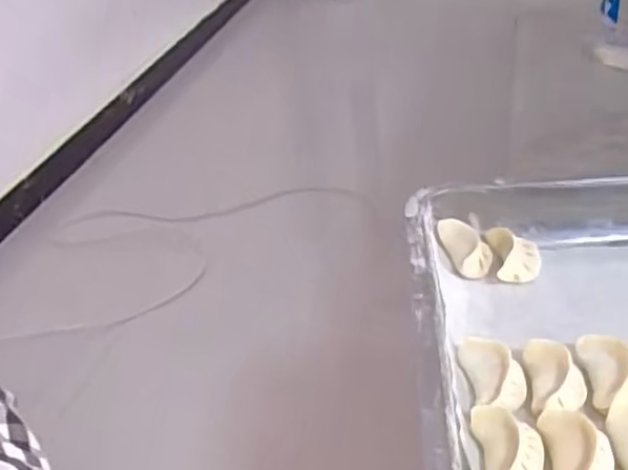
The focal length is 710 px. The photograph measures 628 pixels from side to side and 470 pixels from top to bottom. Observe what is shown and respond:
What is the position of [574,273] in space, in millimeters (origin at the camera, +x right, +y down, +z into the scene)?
(194, 27, 505)

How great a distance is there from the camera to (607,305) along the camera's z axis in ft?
1.574

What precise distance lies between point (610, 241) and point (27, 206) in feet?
6.061

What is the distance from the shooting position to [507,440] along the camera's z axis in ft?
1.147

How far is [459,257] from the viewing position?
0.509m

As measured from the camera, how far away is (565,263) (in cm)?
51.0

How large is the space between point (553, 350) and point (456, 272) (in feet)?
0.420

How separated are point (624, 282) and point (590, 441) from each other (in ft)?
0.618

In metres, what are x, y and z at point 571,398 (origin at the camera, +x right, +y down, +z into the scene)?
(0.145, 0.091, 0.375)

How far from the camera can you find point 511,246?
496 millimetres

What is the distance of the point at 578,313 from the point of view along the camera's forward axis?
18.92 inches

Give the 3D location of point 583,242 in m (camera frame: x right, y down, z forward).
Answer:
(0.206, 0.005, 0.520)

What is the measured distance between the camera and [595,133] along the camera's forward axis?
72.3cm

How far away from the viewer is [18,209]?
6.813 feet

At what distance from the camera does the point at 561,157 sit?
0.690 m
